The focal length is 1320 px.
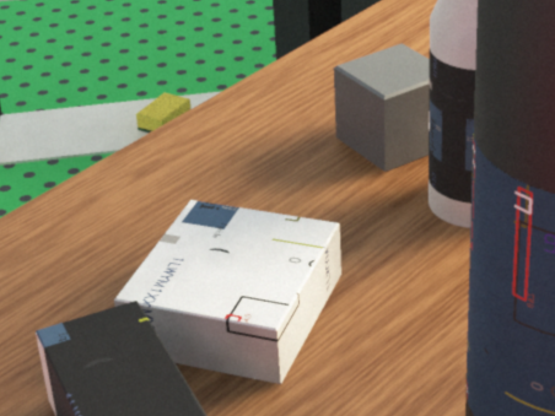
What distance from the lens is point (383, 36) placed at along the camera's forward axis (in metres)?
0.868

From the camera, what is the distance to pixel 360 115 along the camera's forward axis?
72.5 cm

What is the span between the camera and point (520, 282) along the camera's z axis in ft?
1.444

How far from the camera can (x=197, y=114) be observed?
2.596 feet

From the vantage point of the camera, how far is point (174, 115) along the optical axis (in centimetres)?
243.8

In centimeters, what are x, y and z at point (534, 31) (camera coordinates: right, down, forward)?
(7.6, -5.2, 39.0)

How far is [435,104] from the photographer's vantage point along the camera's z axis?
2.141 ft

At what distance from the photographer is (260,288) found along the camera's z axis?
58.8 cm

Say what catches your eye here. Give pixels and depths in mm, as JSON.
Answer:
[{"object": "box", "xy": [237, 287], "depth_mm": 589}, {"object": "cube", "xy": [384, 106], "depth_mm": 700}]

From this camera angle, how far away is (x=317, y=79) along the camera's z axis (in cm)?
82.2
